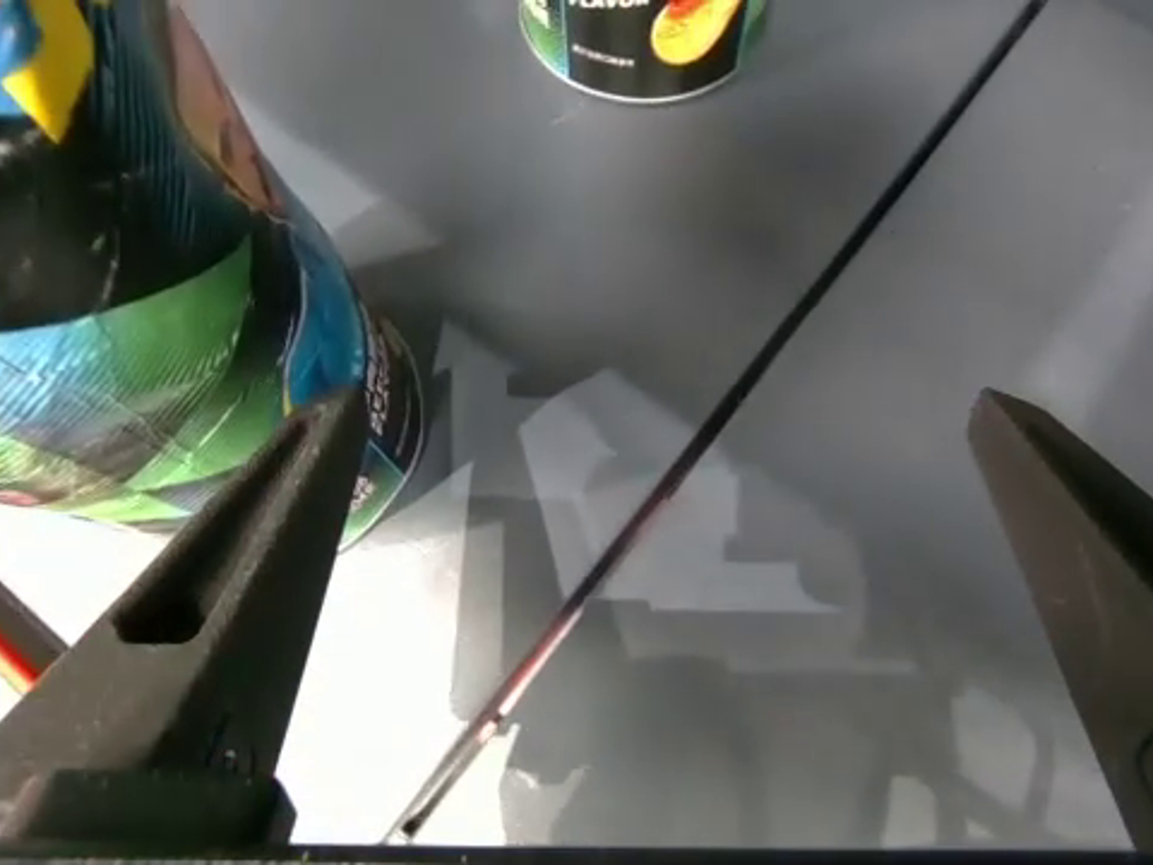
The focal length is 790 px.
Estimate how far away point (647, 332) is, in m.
0.196
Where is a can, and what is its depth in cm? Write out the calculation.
Location: (647, 51)
Edge pixels: (534, 51), (745, 51)
Size in pixels = 745 - 534 = 211 px
Actual size ~ 5.9 cm
Depth = focal length * actual size / size in pixels = 790 * 5.9 / 211 = 22.1 cm
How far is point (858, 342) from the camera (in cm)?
19.7
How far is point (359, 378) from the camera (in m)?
0.139
